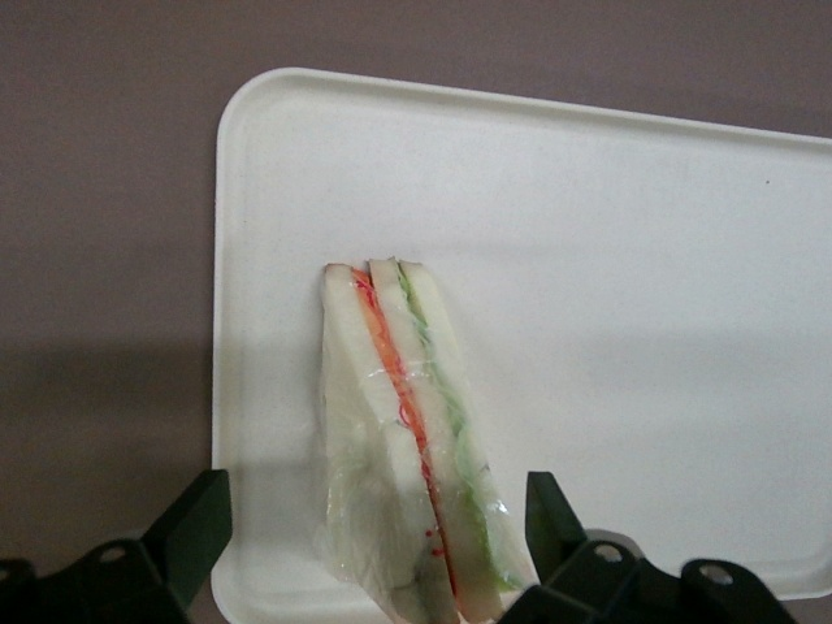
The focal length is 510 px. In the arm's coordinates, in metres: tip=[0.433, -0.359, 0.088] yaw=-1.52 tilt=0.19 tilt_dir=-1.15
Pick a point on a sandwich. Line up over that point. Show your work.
Sandwich: at (402, 428)
Going straight down, the gripper lands at: (376, 458)
Error right in the picture ≈ 0.010 m
Error up in the picture ≈ 0.009 m
Picture right, in the arm's axes = (cos(yaw), sin(yaw)) = (cos(-1.52), sin(-1.52)) = (0.051, -0.999)
Picture up, in the arm's axes = (-sin(yaw), cos(yaw)) = (0.999, 0.051)
Move = error right × picture right + error up × picture up = 0.010 × (0.051, -0.999) + 0.009 × (0.999, 0.051) = (0.010, -0.010) m
New position = tip + move = (0.433, -0.359) + (0.010, -0.010) = (0.443, -0.369) m
Distance to move = √(0.010² + (-0.010)²) = 0.014 m
Lined up before the move (within 0.02 m)? 0.014 < 0.02, so yes
